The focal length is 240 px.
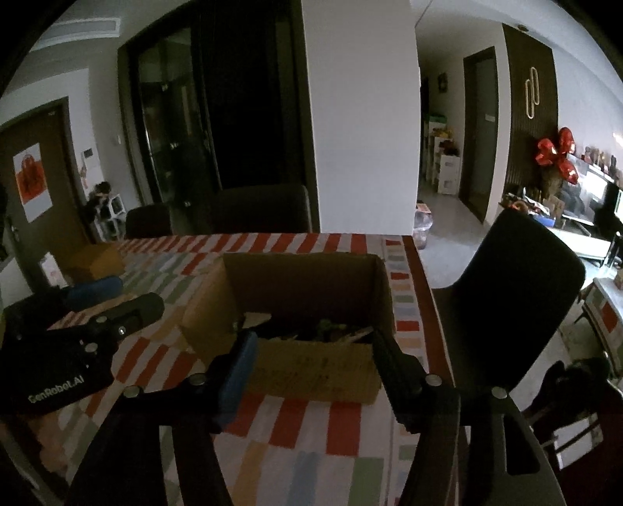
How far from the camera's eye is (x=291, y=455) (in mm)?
234

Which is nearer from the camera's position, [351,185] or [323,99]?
[323,99]

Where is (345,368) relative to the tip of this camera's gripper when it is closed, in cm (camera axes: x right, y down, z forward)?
(3.0, 6.4, 9.6)

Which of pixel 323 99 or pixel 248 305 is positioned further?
pixel 323 99

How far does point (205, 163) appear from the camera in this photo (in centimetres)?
150.6

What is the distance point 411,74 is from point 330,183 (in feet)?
2.670

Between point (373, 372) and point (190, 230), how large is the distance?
2.082 m

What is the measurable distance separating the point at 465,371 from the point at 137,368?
2.482 ft

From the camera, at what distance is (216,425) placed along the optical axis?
0.067 meters

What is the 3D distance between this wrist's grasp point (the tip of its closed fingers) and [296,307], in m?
0.256

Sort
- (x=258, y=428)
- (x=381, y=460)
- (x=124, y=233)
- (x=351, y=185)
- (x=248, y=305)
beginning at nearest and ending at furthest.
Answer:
1. (x=381, y=460)
2. (x=258, y=428)
3. (x=248, y=305)
4. (x=351, y=185)
5. (x=124, y=233)

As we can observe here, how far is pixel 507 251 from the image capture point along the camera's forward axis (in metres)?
0.518

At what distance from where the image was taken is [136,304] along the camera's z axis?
11.1 cm

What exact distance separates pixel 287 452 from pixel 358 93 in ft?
4.648

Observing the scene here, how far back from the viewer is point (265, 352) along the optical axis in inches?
8.79

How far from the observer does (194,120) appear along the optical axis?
1312mm

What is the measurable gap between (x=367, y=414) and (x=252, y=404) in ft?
0.529

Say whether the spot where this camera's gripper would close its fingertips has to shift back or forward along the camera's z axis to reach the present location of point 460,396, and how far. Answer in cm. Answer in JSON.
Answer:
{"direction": "back", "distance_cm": 6.1}

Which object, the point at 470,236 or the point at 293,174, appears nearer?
the point at 293,174

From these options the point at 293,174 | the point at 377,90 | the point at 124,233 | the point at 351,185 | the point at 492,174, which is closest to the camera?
the point at 377,90

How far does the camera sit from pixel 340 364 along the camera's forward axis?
220 mm

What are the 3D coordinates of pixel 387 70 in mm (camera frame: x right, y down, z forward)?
(378, -1038, 901)

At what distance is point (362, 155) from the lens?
1.218 m

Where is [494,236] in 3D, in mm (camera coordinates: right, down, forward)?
(543, -96, 575)

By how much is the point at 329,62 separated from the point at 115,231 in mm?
2175

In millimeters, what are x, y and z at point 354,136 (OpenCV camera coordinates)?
(218, -721, 1163)

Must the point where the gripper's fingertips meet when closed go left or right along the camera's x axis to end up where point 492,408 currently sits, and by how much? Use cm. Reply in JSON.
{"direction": "right", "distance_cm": 6.5}
